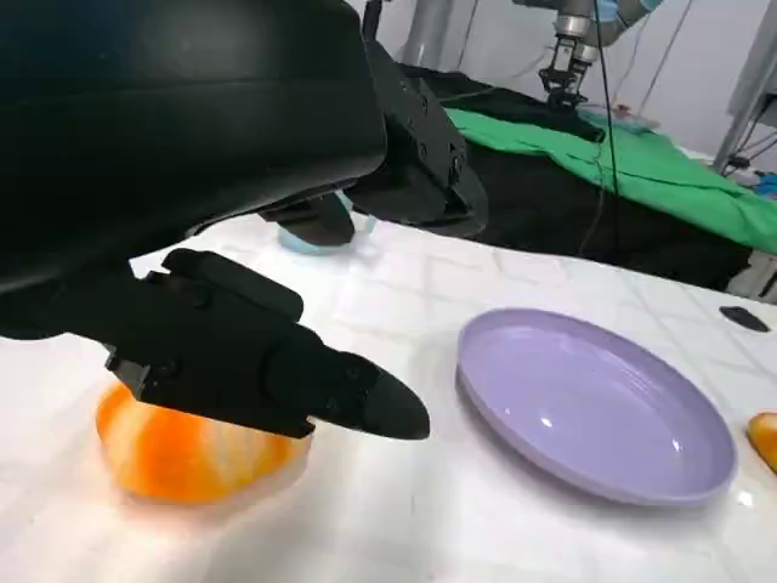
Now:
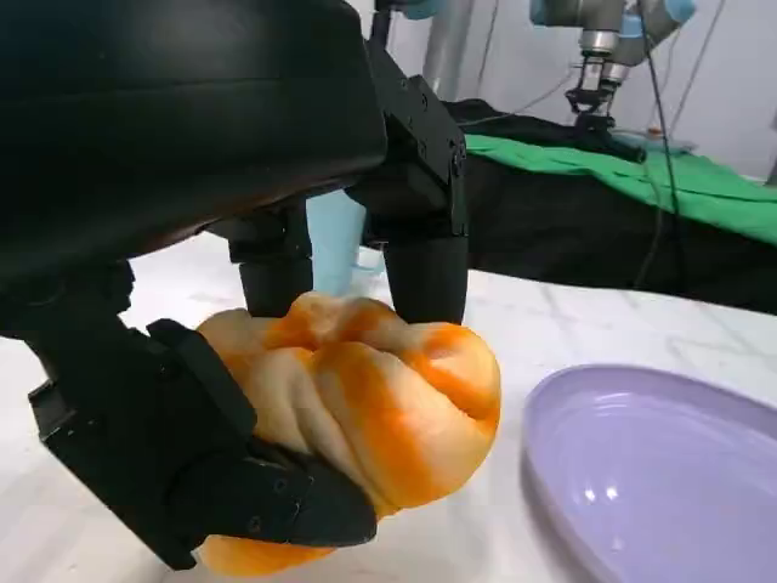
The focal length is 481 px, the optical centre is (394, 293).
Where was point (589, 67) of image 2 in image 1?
[561, 49]
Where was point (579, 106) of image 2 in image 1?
[551, 84]
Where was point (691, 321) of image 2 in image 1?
[607, 283]
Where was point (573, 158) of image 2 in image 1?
[535, 139]
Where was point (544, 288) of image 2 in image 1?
[495, 252]
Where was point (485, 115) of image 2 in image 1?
[463, 90]
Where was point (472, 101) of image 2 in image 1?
[453, 74]
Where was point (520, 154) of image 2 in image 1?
[489, 135]
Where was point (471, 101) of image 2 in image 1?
[452, 74]
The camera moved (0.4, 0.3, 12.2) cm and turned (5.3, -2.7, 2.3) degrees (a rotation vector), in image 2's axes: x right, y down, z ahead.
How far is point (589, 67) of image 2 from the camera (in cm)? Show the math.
In image 1: (561, 49)
Lens distortion: small
With the camera's turn undone = (561, 49) rotated by (-5.3, 2.7, -2.3) degrees = (570, 92)
Disparity in y = 92 - 67 = 25 px
Pixels from centre = 92 - 293 = -201 px
Depth = (focal length · move down - pixels from centre · move ahead) / disparity = (481 · 0.3 - (-201) · 12.2) / 25 = (144.3 - (-2452.2)) / 25 = 2596.5 / 25 = 103.9 cm
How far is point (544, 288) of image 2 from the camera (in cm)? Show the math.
In image 1: (495, 252)
Lens distortion: small
With the camera's turn undone = (495, 252) rotated by (-5.3, 2.7, -2.3) degrees = (518, 292)
Disparity in x = 518 - 544 = -26 px
Pixels from centre = 518 - 394 = 124 px
Depth = (focal length · move right - pixels from centre · move ahead) / disparity = (481 · 0.4 - 124 · 12.2) / (-26) = (192.4 - 1512.8) / (-26) = -1320.4 / (-26) = 50.8 cm
